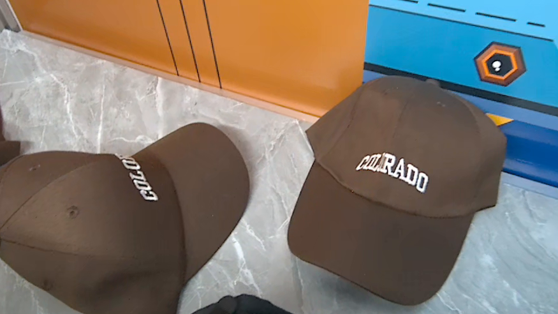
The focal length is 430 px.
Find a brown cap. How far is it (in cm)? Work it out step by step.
Pixel: (407, 149)
Endpoints: (348, 279), (439, 87)
Apparent size = √((439 − 348)² + (279 − 87)²) = 212 px
True size ≈ 19.0 cm
Distance from the camera = focal length × true size / apparent size = 430 × 19.0 / 212 = 38.5 cm
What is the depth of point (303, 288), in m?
0.384
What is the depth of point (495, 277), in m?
0.387
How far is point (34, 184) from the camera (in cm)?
34.1
